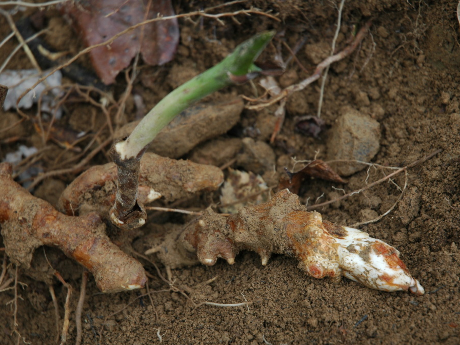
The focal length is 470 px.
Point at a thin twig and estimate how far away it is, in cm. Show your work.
Position in the image: (145, 22)
Edge pixels: (21, 94), (278, 18)
Size in pixels = √((278 - 21)² + (94 - 18)²) = 268 px
True size ≈ 14.6 cm
Depth = focal length × true size / size in pixels = 470 × 14.6 / 268 = 25.6 cm
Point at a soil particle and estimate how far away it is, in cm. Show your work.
Position in the image: (353, 140)
Edge pixels: (344, 175), (360, 113)
Size in pixels = √((360 - 344)² + (175 - 113)²) = 64 px
True size ≈ 3.4 cm
Depth = focal length × true size / size in pixels = 470 × 3.4 / 64 = 25.0 cm
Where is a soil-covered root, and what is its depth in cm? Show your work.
Position in the image: (290, 240)
Edge pixels: (161, 240), (420, 284)
Size in pixels = √((420 - 161)² + (284 - 240)²) = 263 px
True size ≈ 11.8 cm
Depth = focal length × true size / size in pixels = 470 × 11.8 / 263 = 21.1 cm
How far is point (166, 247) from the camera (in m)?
0.244
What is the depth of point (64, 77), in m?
0.297
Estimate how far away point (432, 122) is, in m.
0.233
